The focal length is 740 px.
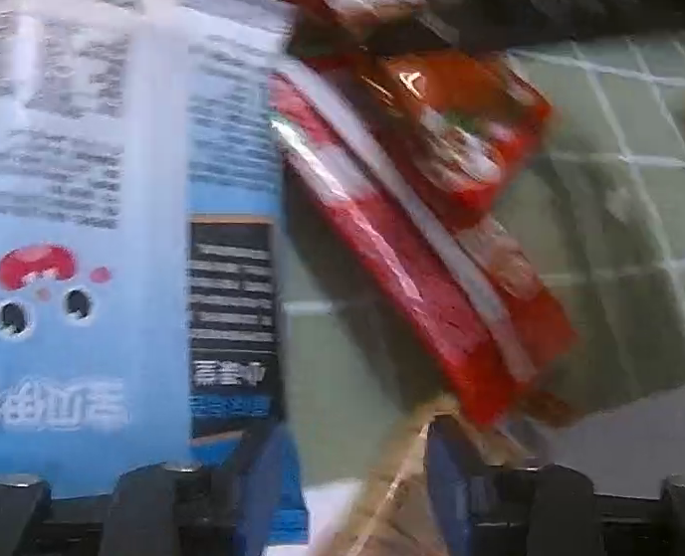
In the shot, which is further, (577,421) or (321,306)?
(577,421)

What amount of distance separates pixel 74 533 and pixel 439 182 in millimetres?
148

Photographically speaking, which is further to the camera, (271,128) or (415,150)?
(415,150)

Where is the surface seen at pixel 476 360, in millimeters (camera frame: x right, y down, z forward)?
(35, 22, 192)

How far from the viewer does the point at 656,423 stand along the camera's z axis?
9.76 inches

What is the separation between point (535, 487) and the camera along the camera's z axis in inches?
3.83

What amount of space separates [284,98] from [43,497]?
0.130m

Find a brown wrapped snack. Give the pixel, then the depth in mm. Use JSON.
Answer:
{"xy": [396, 531], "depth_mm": 186}

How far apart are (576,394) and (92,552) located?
0.604 feet

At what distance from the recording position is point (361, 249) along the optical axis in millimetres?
189

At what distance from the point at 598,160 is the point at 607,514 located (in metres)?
0.225

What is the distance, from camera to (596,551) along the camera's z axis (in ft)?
0.254

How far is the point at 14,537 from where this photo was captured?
7.7 centimetres

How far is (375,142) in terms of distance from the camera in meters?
0.202

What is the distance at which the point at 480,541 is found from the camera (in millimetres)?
96

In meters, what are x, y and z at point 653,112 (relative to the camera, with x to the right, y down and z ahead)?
(0.148, -0.078, 0.326)

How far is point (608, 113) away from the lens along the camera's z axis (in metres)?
0.307

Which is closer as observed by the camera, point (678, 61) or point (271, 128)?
point (271, 128)
